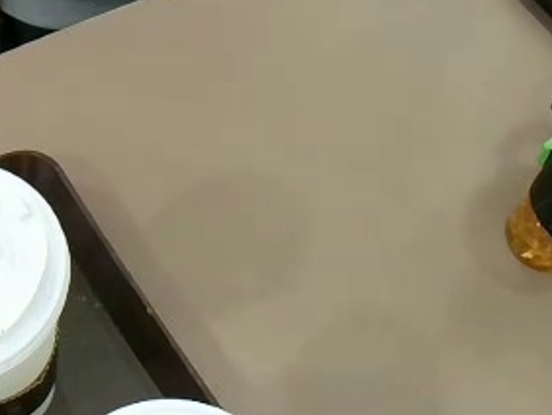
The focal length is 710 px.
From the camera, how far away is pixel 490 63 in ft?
1.980

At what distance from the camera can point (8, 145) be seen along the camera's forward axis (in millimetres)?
467

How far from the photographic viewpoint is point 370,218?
49.9 centimetres

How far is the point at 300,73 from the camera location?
55.0cm

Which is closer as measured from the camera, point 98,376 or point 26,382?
point 26,382

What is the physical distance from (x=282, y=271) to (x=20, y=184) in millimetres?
228

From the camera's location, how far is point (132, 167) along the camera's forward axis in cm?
47.9

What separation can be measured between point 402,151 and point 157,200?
191 mm

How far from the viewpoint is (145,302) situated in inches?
15.91

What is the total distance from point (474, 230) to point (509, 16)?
0.823ft

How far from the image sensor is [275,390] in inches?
16.74

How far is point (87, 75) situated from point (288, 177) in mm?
168

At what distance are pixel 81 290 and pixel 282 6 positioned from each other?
0.298m

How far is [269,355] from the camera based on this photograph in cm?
43.6

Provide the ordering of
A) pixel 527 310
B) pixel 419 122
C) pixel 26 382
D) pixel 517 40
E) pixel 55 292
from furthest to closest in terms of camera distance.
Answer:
pixel 517 40 > pixel 419 122 > pixel 527 310 > pixel 26 382 > pixel 55 292

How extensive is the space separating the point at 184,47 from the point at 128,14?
0.056 meters

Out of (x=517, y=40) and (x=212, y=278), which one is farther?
(x=517, y=40)

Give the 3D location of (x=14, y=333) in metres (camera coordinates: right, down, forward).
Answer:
(-0.096, 0.046, 0.247)

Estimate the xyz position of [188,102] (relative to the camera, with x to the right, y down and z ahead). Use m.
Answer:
(-0.064, -0.077, 0.514)

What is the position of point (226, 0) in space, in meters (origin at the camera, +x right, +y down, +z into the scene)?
(-0.042, -0.172, 0.572)

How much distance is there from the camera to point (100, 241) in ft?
1.373

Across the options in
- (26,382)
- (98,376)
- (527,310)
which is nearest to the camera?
(26,382)

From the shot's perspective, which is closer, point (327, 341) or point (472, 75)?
point (327, 341)
